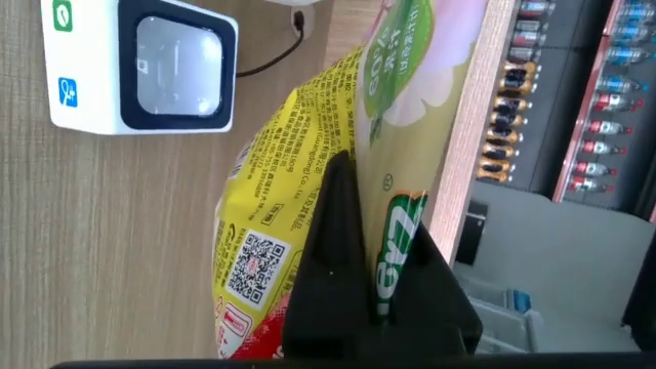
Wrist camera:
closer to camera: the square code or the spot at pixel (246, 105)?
Pretty sure it's the square code.

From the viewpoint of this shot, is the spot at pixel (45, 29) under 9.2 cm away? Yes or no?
No.

